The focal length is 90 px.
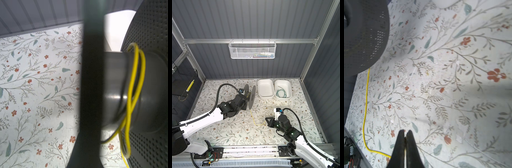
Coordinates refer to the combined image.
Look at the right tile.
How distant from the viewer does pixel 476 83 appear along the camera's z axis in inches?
6.57

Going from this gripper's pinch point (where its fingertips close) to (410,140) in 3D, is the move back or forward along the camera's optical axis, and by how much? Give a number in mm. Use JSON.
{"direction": "back", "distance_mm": 17}

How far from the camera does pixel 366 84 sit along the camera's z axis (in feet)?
1.454

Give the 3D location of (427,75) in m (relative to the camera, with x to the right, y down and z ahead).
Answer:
(-0.004, -0.018, 0.225)

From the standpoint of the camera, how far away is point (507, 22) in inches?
6.46

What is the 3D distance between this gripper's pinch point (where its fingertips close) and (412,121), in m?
0.131

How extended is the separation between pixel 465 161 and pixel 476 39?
0.585ft

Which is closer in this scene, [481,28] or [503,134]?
[503,134]

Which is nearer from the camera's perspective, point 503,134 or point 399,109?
point 503,134

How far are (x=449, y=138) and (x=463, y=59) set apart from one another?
5.09 inches

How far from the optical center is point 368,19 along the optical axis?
14.7 centimetres

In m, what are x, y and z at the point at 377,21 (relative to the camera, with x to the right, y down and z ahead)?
(-0.097, -0.113, 0.161)

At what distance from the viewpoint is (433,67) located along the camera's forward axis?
8.66 inches

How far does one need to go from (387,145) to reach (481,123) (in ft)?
0.766

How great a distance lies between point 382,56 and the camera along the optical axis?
1.285 ft

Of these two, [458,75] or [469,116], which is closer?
[469,116]

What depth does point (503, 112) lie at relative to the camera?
144mm

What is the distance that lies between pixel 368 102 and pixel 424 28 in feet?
1.181

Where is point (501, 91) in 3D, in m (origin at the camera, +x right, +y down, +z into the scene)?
(0.092, 0.009, 0.149)

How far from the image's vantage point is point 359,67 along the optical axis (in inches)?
6.08

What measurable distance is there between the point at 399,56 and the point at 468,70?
21.9 centimetres

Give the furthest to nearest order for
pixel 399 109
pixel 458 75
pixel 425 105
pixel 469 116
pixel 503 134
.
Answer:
pixel 399 109, pixel 425 105, pixel 458 75, pixel 469 116, pixel 503 134

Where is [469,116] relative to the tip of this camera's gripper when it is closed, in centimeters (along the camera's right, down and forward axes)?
(8.2, -0.2, 6.9)

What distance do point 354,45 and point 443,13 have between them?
212mm

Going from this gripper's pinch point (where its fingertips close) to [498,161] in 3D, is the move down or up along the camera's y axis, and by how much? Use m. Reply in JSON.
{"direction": "down", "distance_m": 0.037}

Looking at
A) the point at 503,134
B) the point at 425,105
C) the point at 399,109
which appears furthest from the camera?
the point at 399,109

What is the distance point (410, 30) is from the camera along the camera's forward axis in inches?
12.10
